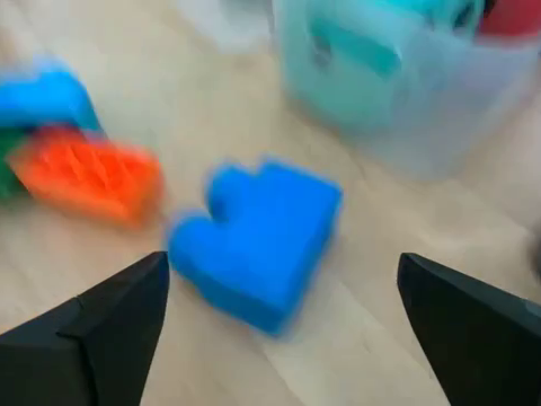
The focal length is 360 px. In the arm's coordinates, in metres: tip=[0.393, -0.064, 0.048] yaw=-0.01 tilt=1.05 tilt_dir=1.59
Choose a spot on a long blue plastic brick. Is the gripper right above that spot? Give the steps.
Long blue plastic brick: pixel (247, 252)
Going straight down, the gripper lands at: (284, 305)
Error right in the image ≈ -0.014 m
Error up in the image ≈ 0.020 m
Image right, in the arm's axes = (cos(yaw), sin(yaw)) = (cos(-0.01), sin(-0.01)) = (1.000, -0.010)
Image up, in the arm's axes = (-sin(yaw), cos(yaw)) = (0.010, 1.000)
Move = error right × image right + error up × image up = -0.014 × (1.000, -0.010) + 0.020 × (0.010, 1.000) = (-0.014, 0.020) m
New position = tip + move = (0.393, -0.064) + (-0.014, 0.020) = (0.379, -0.044) m
Length of the move = √((-0.014)² + 0.020²) = 0.024 m
Lined up (within 0.02 m)? 0.024 ≥ 0.02, so no
